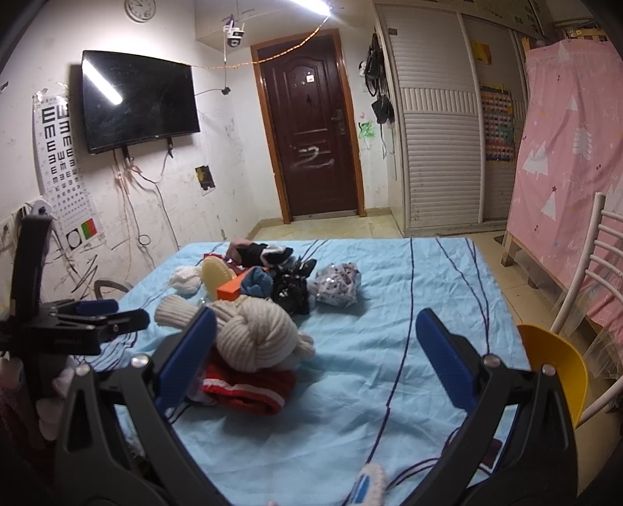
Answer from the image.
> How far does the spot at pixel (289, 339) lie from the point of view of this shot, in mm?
158 millimeters
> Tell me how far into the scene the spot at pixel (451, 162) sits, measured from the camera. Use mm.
1607 millimeters
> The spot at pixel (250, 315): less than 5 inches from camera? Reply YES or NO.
NO
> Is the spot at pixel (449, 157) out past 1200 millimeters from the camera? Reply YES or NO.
YES
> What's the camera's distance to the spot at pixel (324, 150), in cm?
232.7 centimeters
